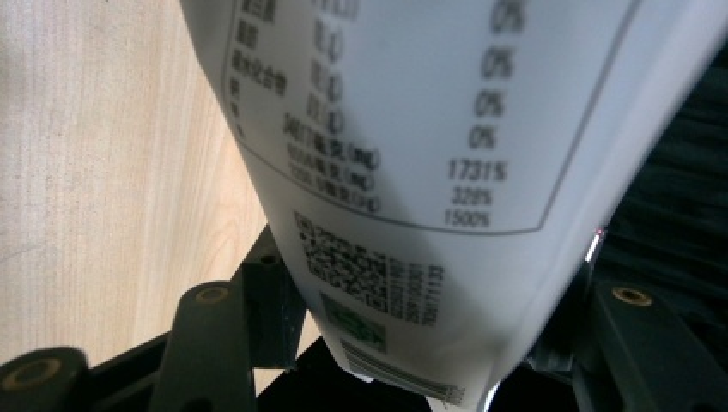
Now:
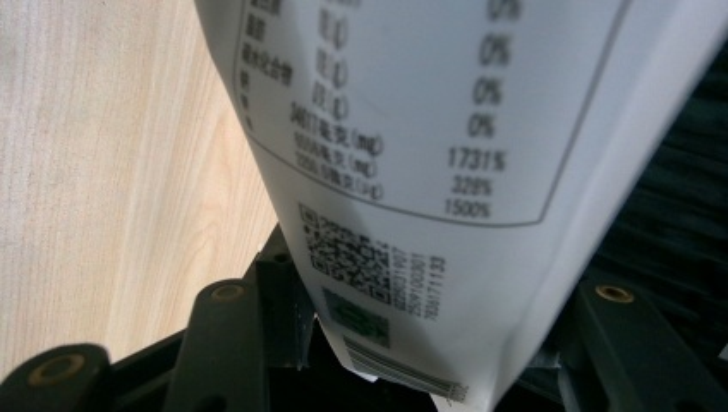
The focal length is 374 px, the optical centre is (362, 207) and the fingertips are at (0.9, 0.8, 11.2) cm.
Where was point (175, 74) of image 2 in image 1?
[184, 71]
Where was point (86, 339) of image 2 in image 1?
[112, 341]
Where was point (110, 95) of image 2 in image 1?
[120, 94]
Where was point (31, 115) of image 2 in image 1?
[44, 117]
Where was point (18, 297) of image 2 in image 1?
[44, 301]
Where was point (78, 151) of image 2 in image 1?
[92, 153]
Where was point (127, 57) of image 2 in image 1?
[135, 55]
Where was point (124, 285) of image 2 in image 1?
[147, 287]
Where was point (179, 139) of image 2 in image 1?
[191, 138]
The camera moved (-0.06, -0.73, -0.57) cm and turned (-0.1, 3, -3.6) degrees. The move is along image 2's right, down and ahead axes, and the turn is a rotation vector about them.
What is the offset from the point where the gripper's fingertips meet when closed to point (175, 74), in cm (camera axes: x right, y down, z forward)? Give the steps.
In image 1: (184, 71)
Lens distortion: small
Without the rotation = (184, 71) rotated by (0.1, -3, 3.6) degrees = (169, 55)
Shift in y = 55 - 74 = -19 px
Pixels from centre = 55 - 207 = -152 px
Depth = (focal length * move down - pixels from centre * move ahead) / shift = (374 * (-0.73) - (-152) * (-0.57)) / (-19) = (-273.02 - 86.64) / (-19) = -359.66 / (-19) = 18.9 cm
Right of the camera = (x - centre x) * depth / focal length = (175 - 362) * 18.9 / 374 = -9.4 cm
Down from the camera = (y - centre y) * depth / focal length = (74 - 207) * 18.9 / 374 = -6.7 cm
From the fingertips = (right, down, depth) - fingertips = (-9.4, -6.7, 18.9) - (0.9, 0.8, 11.2) = (-10.3, -7.5, 7.7) cm
Is that point where the fingertips would close? no
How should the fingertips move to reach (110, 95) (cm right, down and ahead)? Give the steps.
In image 1: (120, 94)
Lens distortion: small
Without the rotation = (120, 94) rotated by (0.1, -3, 3.6) degrees = (99, 73)
Shift in y = 73 - 95 = -22 px
Pixels from centre = 73 - 207 = -134 px
Depth = (focal length * move down - pixels from centre * move ahead) / shift = (374 * (-0.73) - (-134) * (-0.57)) / (-22) = (-273.02 - 76.38) / (-22) = -349.4 / (-22) = 15.9 cm
Right of the camera = (x - centre x) * depth / focal length = (110 - 362) * 15.9 / 374 = -10.7 cm
Down from the camera = (y - centre y) * depth / focal length = (95 - 207) * 15.9 / 374 = -4.8 cm
From the fingertips = (right, down, depth) - fingertips = (-10.7, -4.8, 15.9) - (0.9, 0.8, 11.2) = (-11.6, -5.6, 4.7) cm
Is that point where the fingertips would close? no
